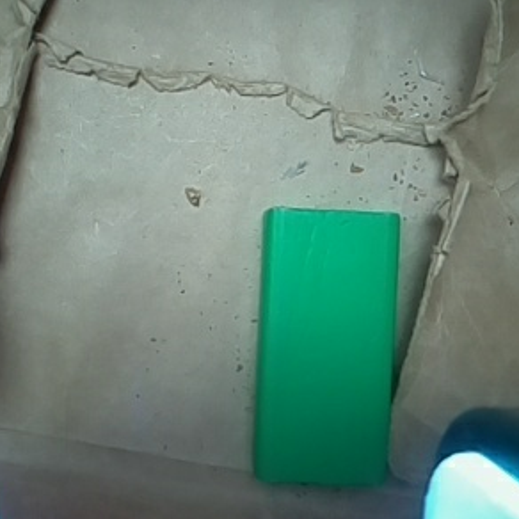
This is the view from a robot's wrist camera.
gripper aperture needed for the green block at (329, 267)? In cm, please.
2.9

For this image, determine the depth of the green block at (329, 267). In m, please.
0.126

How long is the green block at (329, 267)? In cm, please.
5.9

